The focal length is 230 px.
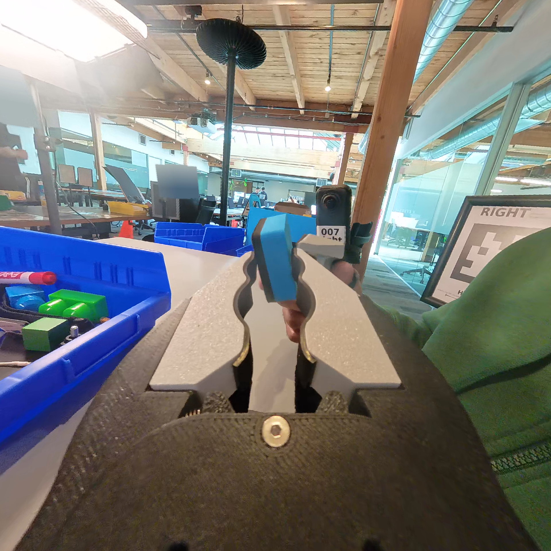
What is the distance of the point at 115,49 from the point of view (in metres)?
0.532

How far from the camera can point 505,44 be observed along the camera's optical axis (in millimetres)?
2401

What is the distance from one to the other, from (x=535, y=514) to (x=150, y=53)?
5.721 m

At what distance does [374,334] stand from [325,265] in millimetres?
134

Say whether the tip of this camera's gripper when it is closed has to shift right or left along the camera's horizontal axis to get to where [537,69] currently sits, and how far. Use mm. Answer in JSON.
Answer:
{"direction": "right", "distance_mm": 2230}

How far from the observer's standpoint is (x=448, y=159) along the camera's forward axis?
3515mm

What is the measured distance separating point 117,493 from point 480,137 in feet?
14.511

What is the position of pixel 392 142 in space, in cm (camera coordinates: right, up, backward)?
(77.1, 87.7, -152.7)

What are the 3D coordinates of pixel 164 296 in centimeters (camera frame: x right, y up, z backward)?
(-14.1, -2.7, -29.5)

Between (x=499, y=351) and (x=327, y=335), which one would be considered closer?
(x=327, y=335)

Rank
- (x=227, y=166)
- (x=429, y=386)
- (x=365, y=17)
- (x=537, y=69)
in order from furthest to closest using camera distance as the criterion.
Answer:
(x=365, y=17) → (x=537, y=69) → (x=227, y=166) → (x=429, y=386)

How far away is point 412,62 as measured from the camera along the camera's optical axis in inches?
54.98

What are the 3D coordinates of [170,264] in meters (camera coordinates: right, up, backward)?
(-0.265, 0.029, -0.585)

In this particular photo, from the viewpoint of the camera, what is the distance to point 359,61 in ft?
12.533

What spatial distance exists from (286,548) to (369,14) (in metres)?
4.523

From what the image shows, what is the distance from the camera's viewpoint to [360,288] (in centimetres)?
28.0

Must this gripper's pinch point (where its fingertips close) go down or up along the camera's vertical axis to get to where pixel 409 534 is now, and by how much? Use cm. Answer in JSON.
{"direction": "down", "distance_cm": 5.9}

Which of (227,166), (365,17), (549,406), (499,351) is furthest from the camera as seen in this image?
(365,17)

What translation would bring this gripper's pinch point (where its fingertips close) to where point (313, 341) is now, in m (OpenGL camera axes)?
(0.012, -0.038, 0.077)

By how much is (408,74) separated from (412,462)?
2.024 m

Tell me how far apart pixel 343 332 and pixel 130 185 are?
10.809ft

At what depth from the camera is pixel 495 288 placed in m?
0.238

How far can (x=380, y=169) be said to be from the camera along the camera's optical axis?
1.576m

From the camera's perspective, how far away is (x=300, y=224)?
0.928 m

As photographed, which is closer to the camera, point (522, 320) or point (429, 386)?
point (429, 386)

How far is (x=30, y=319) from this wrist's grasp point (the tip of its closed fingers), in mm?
315

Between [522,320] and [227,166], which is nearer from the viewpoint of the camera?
[522,320]
